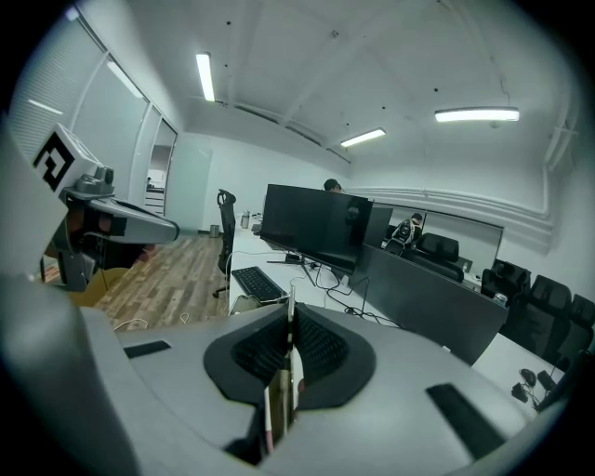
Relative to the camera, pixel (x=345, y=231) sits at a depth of 630 millimeters.
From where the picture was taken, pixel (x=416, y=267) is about 413 millimeters away.
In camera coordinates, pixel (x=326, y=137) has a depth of 3526 millimeters.
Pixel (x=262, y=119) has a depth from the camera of 3043 millimeters.
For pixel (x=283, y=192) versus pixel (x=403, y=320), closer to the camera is pixel (x=403, y=320).
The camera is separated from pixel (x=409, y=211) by 2890 millimeters.
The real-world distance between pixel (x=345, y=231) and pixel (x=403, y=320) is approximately 446 millimeters.
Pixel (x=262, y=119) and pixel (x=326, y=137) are 1849 millimeters apart.
